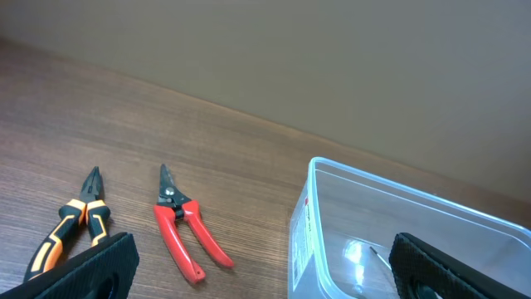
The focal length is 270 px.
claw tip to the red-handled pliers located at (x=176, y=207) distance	23.8cm
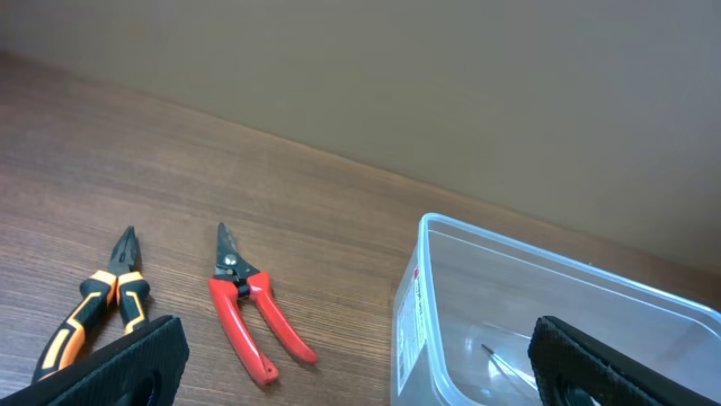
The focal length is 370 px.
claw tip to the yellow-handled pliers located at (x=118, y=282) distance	24.1cm
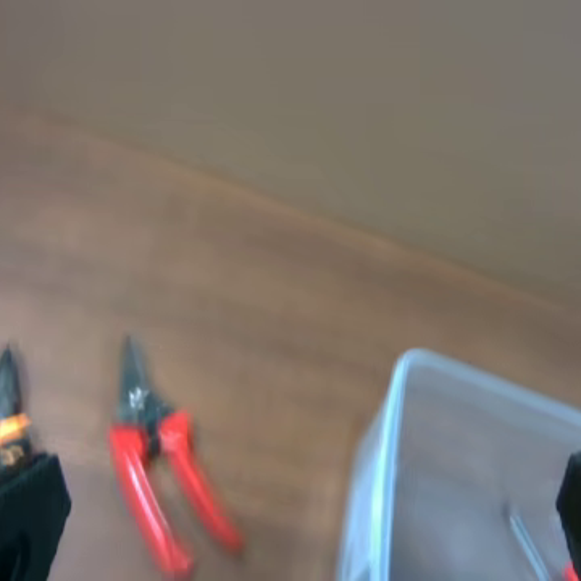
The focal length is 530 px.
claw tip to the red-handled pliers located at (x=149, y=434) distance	26.7cm
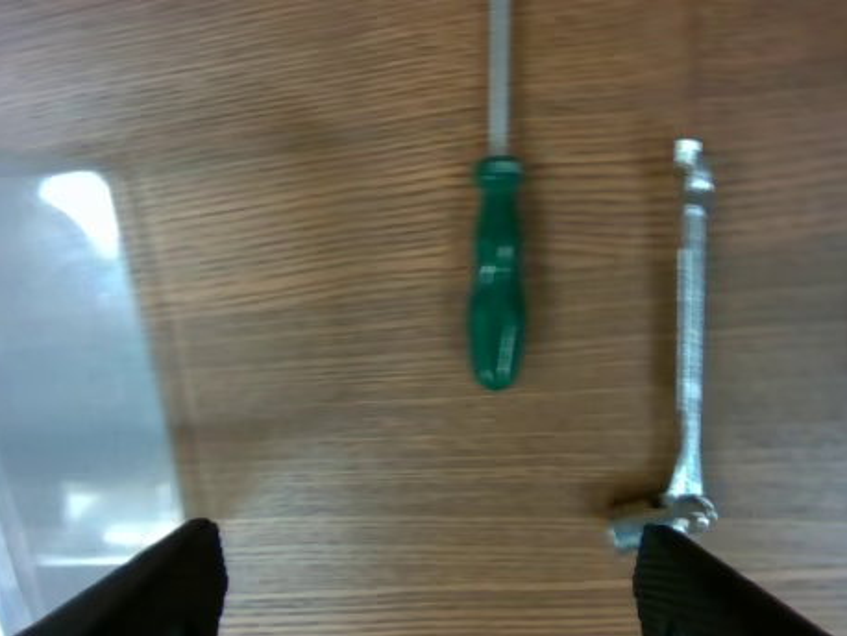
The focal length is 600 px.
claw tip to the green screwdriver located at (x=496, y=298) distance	10.3cm
